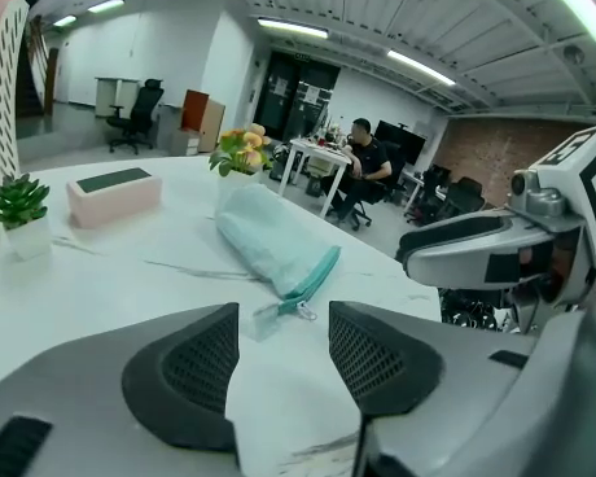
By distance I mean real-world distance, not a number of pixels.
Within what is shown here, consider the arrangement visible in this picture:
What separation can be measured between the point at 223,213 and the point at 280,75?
5036 mm

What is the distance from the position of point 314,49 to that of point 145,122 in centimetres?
365.9

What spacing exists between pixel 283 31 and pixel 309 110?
5.945 feet

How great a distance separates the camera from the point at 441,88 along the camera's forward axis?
8.941ft

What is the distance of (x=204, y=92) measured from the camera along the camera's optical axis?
7.698 ft

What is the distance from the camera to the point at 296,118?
4008 mm

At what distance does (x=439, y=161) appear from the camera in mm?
3752

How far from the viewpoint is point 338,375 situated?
6.54 inches

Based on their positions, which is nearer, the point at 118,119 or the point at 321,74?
the point at 118,119

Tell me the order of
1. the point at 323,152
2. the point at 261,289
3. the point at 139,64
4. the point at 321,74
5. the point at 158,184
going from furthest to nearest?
1. the point at 321,74
2. the point at 139,64
3. the point at 323,152
4. the point at 158,184
5. the point at 261,289

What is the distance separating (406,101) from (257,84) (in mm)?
3515

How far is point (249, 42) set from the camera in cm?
255.8

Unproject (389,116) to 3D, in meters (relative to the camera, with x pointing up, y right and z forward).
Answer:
(2.712, 2.145, 3.722)

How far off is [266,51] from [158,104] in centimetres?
292.4

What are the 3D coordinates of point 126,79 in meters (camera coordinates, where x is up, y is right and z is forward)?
(2.468, -2.767, 1.818)

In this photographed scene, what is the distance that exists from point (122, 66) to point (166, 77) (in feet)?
3.67

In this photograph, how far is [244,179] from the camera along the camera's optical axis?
314 millimetres

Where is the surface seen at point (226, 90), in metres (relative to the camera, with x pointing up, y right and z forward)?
(2.693, -1.301, 2.798)

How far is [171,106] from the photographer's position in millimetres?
2122

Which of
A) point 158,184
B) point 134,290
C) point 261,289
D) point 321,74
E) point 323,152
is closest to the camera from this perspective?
point 134,290

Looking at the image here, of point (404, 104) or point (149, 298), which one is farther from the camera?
point (404, 104)

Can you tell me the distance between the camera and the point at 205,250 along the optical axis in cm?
23.7

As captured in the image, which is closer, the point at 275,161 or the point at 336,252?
the point at 336,252
